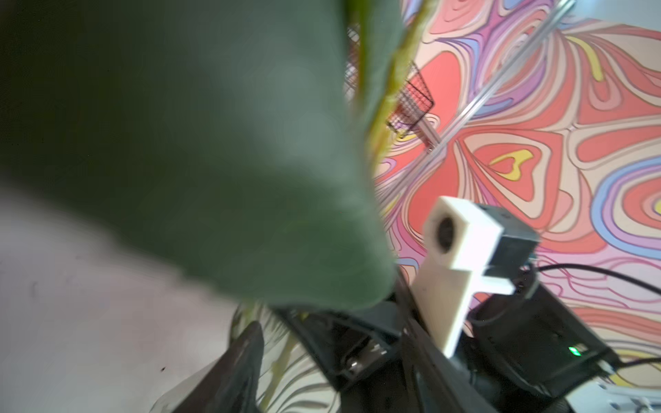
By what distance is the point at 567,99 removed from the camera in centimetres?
64.3

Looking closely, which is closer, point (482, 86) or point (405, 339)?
point (405, 339)

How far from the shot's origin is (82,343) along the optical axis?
0.245 metres

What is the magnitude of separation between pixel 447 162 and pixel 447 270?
31.41 inches

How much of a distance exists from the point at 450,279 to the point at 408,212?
31.34 inches

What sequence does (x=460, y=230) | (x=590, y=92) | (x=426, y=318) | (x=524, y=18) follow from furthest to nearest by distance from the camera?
(x=524, y=18) > (x=590, y=92) > (x=426, y=318) > (x=460, y=230)

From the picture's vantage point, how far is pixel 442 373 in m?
0.067

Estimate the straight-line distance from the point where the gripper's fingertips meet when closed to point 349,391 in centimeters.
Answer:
8.3

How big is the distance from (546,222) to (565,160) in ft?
0.532

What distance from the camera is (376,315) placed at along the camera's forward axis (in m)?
0.136

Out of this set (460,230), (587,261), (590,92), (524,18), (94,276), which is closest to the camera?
(460,230)

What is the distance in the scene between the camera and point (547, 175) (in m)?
0.639

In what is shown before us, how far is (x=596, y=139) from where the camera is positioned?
590 millimetres

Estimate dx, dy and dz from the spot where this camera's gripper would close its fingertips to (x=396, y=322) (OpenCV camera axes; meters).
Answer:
(0.039, 0.016, 0.042)

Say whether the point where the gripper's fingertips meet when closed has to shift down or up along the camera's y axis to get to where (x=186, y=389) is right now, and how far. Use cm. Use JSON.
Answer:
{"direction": "down", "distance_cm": 15.7}

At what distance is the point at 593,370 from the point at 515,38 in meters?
0.892

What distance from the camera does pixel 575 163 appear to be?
0.608 m

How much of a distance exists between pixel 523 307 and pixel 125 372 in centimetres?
38.4

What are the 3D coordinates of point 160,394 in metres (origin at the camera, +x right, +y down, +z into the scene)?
(-0.190, 0.199, 0.256)

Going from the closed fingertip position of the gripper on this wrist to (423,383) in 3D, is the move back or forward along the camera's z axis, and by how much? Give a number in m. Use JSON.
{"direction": "back", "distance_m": 0.019}

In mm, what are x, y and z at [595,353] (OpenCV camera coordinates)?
(162, 86, 141)

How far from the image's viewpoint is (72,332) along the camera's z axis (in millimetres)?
247

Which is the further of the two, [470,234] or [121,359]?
[121,359]

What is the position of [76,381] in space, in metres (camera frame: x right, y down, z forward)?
(-0.249, 0.163, 0.226)

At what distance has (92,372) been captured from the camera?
236mm

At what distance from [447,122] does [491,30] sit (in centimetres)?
25.5
